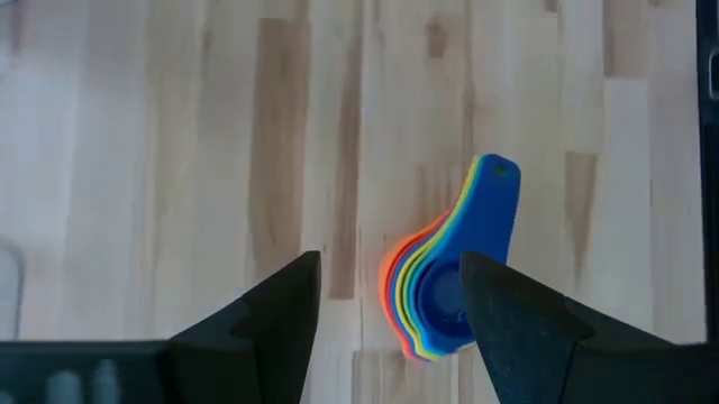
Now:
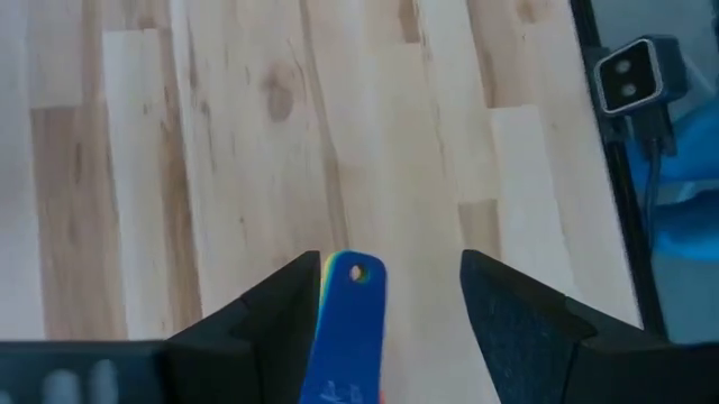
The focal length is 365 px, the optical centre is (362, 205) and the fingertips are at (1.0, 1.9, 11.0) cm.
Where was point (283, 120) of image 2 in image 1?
[439, 57]
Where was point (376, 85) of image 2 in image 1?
[516, 42]
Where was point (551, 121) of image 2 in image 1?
[658, 96]
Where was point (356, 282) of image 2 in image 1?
[498, 176]
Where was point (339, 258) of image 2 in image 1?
[486, 159]
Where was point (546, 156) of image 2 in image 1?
[647, 126]
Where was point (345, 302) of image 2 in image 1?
[489, 188]
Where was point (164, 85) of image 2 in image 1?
[354, 16]
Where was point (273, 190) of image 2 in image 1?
[423, 112]
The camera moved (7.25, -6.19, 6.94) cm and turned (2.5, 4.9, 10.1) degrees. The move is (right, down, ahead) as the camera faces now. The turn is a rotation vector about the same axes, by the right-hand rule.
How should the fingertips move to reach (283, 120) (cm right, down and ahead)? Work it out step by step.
In image 1: (439, 57)
Lens distortion: small
Without the rotation = (439, 57) rotated by (-2.5, -4.9, -10.1) degrees = (381, 69)
Disparity in x = 381 - 283 = 98 px
Pixels from centre = 381 - 362 = 19 px
Depth = (focal length * move right - pixels from centre * move ahead) / disparity = (365 * 7.25 - 19 * 6.94) / 98 = (2646.25 - 131.86) / 98 = 2514.39 / 98 = 25.7 cm
Right of the camera = (x - centre x) * depth / focal length = (283 - 362) * 25.7 / 365 = -5.6 cm
Down from the camera = (y - centre y) * depth / focal length = (120 - 205) * 25.7 / 365 = -6.0 cm
From the fingertips = (right, down, depth) - fingertips = (-5.6, -6.0, 25.7) - (1.0, 1.9, 11.0) = (-6.6, -7.9, 14.7) cm
Would the fingertips close on that exact spot? no
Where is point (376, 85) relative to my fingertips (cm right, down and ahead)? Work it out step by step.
In image 1: (516, 42)
Lens distortion: small
Without the rotation = (516, 42) rotated by (-2.5, -4.9, -10.1) degrees = (450, 44)
Disparity in x = 450 - 376 = 74 px
Pixels from centre = 450 - 362 = 88 px
Depth = (focal length * move right - pixels from centre * move ahead) / disparity = (365 * 7.25 - 88 * 6.94) / 74 = (2646.25 - 610.72) / 74 = 2035.53 / 74 = 27.5 cm
Right of the camera = (x - centre x) * depth / focal length = (376 - 362) * 27.5 / 365 = 1.1 cm
Down from the camera = (y - centre y) * depth / focal length = (85 - 205) * 27.5 / 365 = -9.0 cm
From the fingertips = (right, down, depth) - fingertips = (1.1, -9.0, 27.5) - (1.0, 1.9, 11.0) = (0.1, -10.9, 16.5) cm
Would the fingertips close on that exact spot? no
